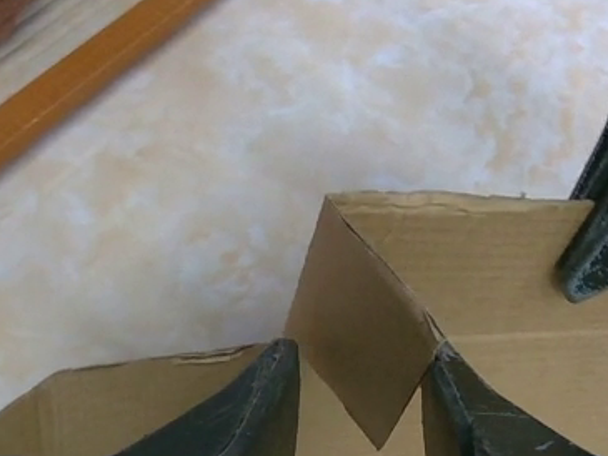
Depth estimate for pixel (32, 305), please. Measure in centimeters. approximately 28.6 centimeters
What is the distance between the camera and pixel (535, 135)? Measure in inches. approximately 14.6 inches
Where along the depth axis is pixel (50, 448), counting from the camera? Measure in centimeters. approximately 14.9 centimeters
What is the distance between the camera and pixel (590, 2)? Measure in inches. approximately 17.1 inches
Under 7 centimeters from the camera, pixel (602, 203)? no
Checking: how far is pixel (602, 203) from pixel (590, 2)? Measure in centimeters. approximately 34.5 centimeters
